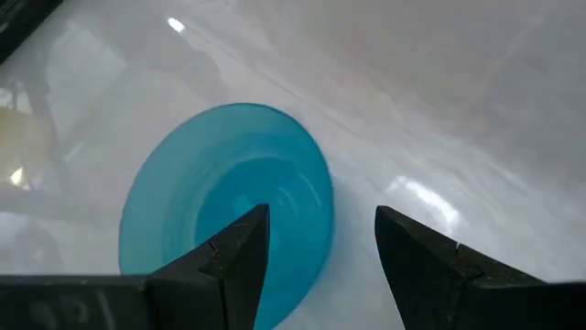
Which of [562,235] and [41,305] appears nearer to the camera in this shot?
[41,305]

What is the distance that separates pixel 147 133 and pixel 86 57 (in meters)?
0.171

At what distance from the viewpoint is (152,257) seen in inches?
6.47

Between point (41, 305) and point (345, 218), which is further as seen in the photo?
point (345, 218)

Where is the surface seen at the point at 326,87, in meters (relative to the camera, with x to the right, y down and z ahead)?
(0.020, -0.056, 0.209)

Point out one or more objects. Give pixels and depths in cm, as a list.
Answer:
- cyan bowl (229,206): 18.8 cm

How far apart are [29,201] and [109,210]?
0.363ft

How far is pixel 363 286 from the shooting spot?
0.513 ft

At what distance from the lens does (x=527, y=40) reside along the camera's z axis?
172 mm

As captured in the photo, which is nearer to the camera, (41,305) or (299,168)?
(41,305)

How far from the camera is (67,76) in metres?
0.341

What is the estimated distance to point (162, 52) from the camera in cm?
29.2

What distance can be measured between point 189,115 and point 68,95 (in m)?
0.184

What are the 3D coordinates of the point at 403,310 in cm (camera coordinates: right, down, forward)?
(3.0, 4.1, 8.4)

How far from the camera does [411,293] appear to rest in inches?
3.13

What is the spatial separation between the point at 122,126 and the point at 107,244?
10.7cm

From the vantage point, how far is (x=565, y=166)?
14.4cm

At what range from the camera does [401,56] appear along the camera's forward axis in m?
0.197
